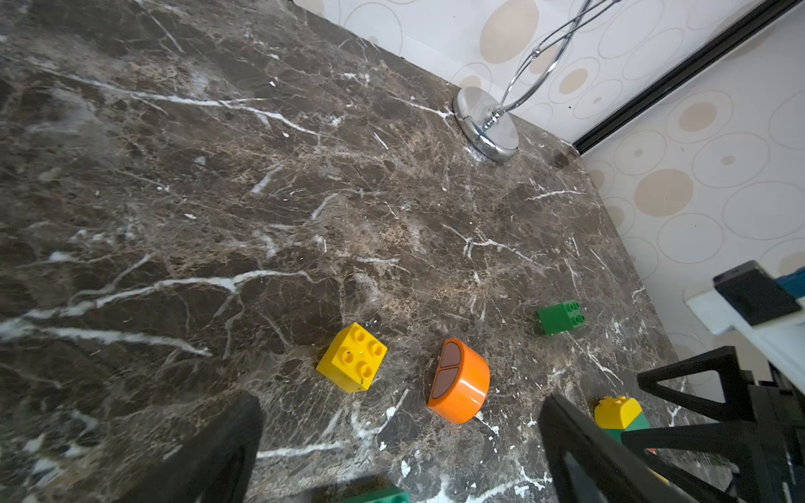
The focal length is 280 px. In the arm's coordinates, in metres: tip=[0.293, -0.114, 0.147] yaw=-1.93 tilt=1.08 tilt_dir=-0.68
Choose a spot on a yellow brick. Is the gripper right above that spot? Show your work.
Yellow brick: at (348, 365)
Spot straight below the gripper: (299, 419)
Offset right in the picture ≈ 0.017 m
Offset up in the picture ≈ 0.029 m
Picture right, in the arm's axes = (cos(yaw), sin(yaw)) = (cos(-1.93), sin(-1.93)) = (-0.352, -0.936)
Picture up, in the arm's axes = (-sin(yaw), cos(yaw)) = (0.936, -0.352)
Move = offset right · picture right + offset up · picture up = 0.017 · (-0.352, -0.936) + 0.029 · (0.936, -0.352) = (0.021, -0.026) m
New position = tip + move = (0.293, -0.114) + (0.021, -0.026) = (0.314, -0.140) m
Length of the move = √(0.021² + (-0.026)²) = 0.033 m
Lined up (within 0.02 m)? 0.033 ≥ 0.02, so no
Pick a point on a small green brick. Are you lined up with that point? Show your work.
Small green brick: at (560, 318)
Spot straight below the gripper: (299, 419)
Offset right in the picture ≈ 0.301 m
Offset up in the picture ≈ 0.108 m
Picture right, in the arm's axes = (cos(yaw), sin(yaw)) = (cos(-1.93), sin(-1.93)) = (-0.352, -0.936)
Picture up, in the arm's axes = (-sin(yaw), cos(yaw)) = (0.936, -0.352)
Move = offset right · picture right + offset up · picture up = 0.301 · (-0.352, -0.936) + 0.108 · (0.936, -0.352) = (-0.005, -0.320) m
New position = tip + move = (0.293, -0.114) + (-0.005, -0.320) = (0.288, -0.434) m
Length of the move = √((-0.005)² + (-0.320)²) = 0.320 m
Lined up (within 0.02 m)? 0.320 ≥ 0.02, so no
